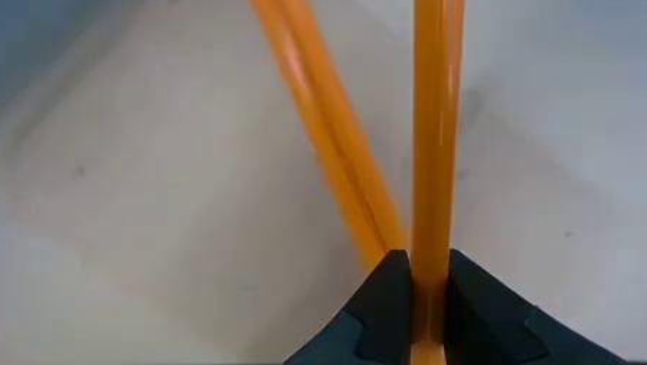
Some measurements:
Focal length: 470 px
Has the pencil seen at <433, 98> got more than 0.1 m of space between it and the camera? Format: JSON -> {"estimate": false}
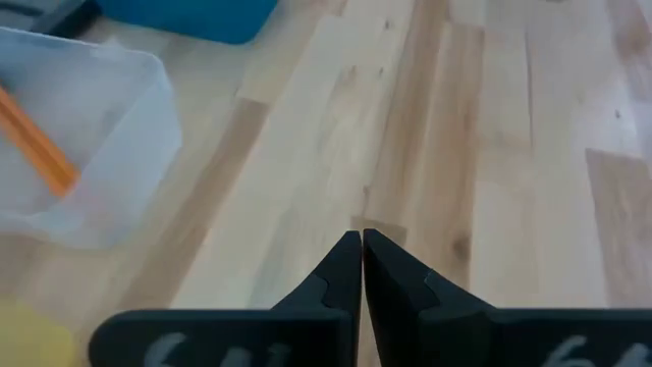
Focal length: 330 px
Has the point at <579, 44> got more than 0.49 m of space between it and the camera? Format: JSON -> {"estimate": false}
